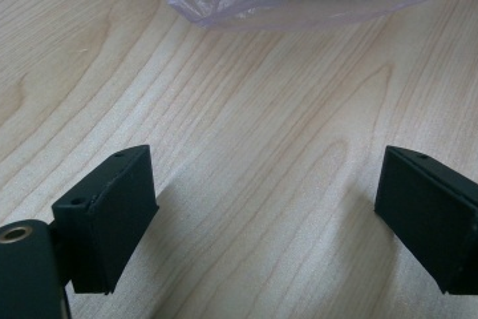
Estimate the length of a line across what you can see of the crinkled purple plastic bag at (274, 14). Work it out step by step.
True size: about 10.3 cm
Endpoints: (182, 14), (385, 14)
Apparent size = 385 - 182 = 203 px
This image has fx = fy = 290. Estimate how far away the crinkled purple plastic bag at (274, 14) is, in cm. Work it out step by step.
Depth = focal length * true size / apparent size = 290 * 10.3 / 203 = 14.7 cm
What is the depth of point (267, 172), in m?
0.106
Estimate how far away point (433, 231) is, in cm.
7.1
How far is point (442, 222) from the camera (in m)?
0.068
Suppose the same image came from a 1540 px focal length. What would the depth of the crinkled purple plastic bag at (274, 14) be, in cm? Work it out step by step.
Depth = focal length * true size / apparent size = 1540 * 10.3 / 203 = 78.1 cm
